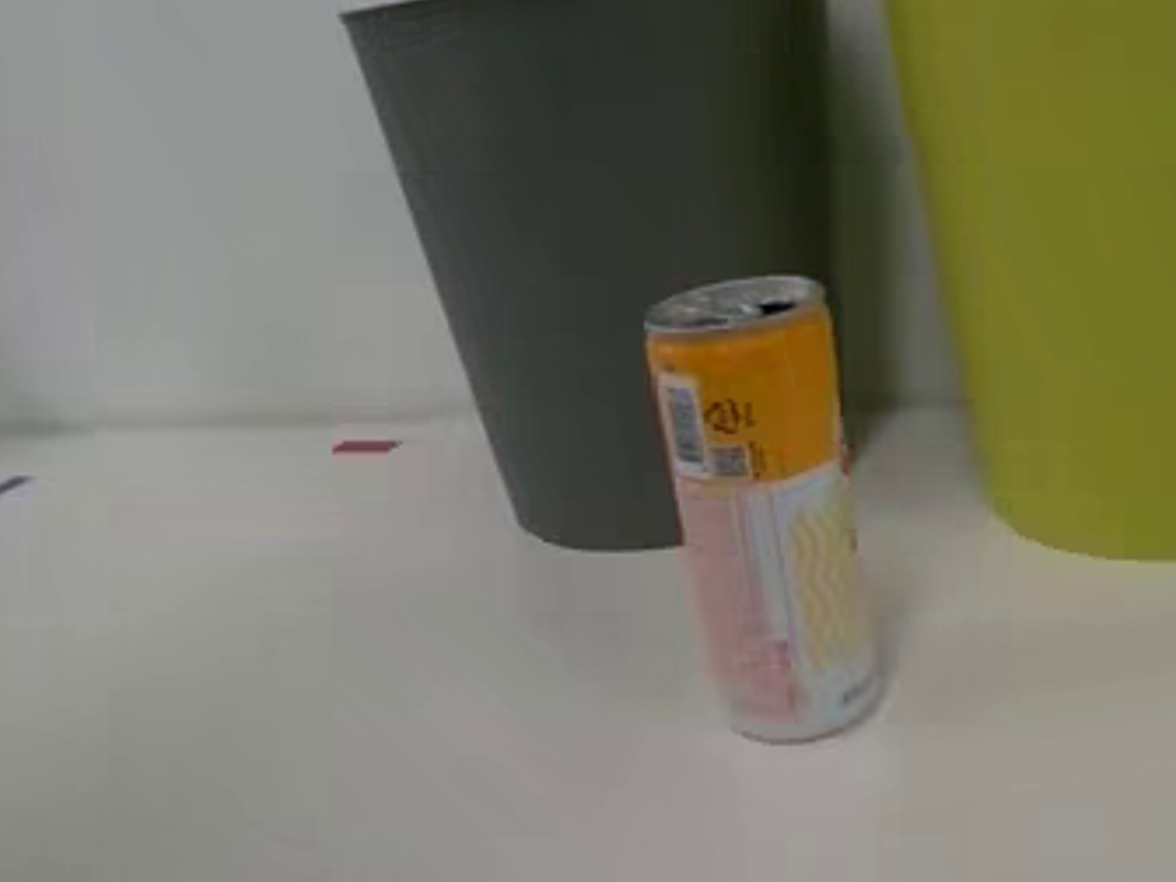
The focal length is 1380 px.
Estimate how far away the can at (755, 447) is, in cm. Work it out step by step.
Actual size ≈ 14.1 cm
Endpoints: (730, 280), (800, 740)
Size in the image = √((800 − 730)² + (740 − 280)²) = 465 px
Distance = focal length × actual size ÷ size in the image = 1380 × 14.1 ÷ 465 = 41.8 cm
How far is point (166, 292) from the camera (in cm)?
83.9
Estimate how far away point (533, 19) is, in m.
0.47
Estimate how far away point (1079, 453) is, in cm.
48.7
